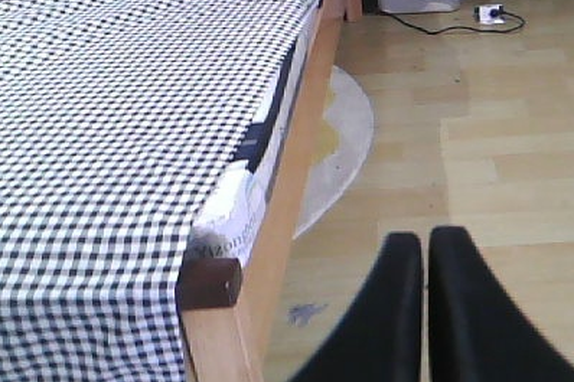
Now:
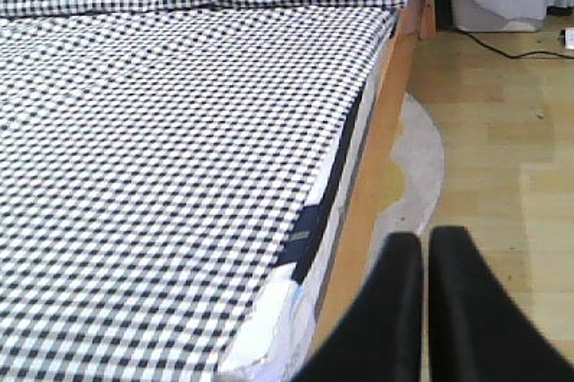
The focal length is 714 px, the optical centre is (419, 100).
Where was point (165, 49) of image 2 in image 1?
[117, 19]
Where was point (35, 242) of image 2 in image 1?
[28, 159]
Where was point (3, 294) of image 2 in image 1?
[9, 193]
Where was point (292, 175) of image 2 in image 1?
[239, 102]
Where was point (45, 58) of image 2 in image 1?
[7, 31]
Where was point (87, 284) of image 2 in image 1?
[78, 181]
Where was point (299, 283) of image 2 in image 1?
[252, 172]
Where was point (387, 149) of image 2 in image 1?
[320, 100]
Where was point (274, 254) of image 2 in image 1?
[230, 153]
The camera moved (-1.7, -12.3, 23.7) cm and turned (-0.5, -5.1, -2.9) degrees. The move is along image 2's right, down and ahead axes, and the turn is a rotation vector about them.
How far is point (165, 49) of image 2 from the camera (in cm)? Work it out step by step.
Match in image 1: (117, 19)
Lens distortion: small
Corrected for the turn = (117, 19) rotated by (0.5, 5.1, 2.9) degrees = (194, 2)
Parallax in y = 2 - 49 = -47 px
Pixels from centre = 2 - 100 = -98 px
Depth = (focal length * move down - pixels from centre * move ahead) / parallax = (714 * (-12.3) - (-98) * 23.7) / (-47) = (-8782.2 - (-2322.6)) / (-47) = -6459.6 / (-47) = 137.4 cm
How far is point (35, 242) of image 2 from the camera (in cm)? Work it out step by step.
Match in image 1: (28, 159)
Lens distortion: small
Corrected for the turn = (28, 159) rotated by (0.5, 5.1, 2.9) degrees = (105, 133)
Parallax in y = 133 - 242 = -109 px
Pixels from centre = 133 - 100 = 33 px
Depth = (focal length * move down - pixels from centre * move ahead) / parallax = (714 * (-12.3) - 33 * 23.7) / (-109) = (-8782.2 - 782.1) / (-109) = -9564.3 / (-109) = 87.7 cm
